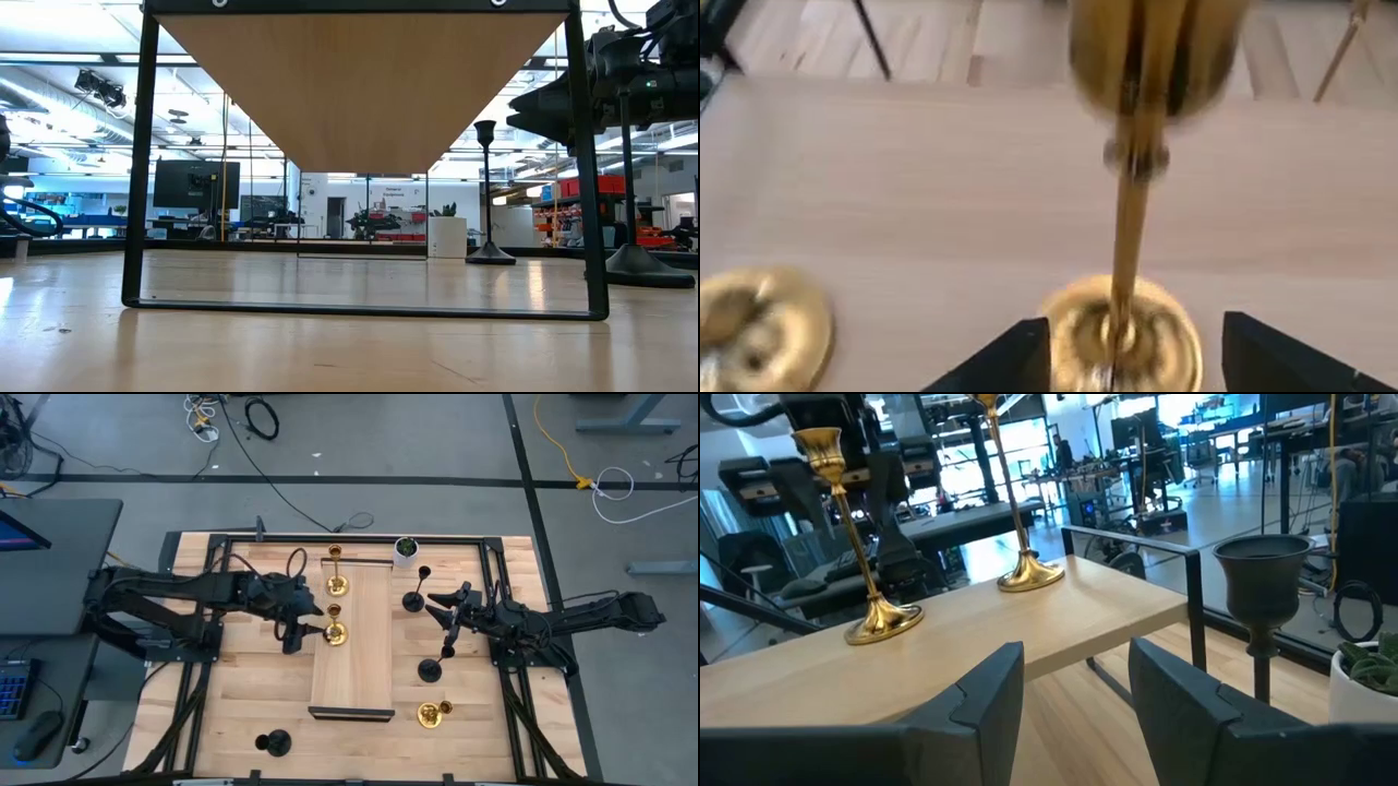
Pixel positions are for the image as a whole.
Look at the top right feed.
Straight-line distance, gripper fingertips to the gold candle stick holder near 1118,354? Answer: Approximately 6.0 cm.
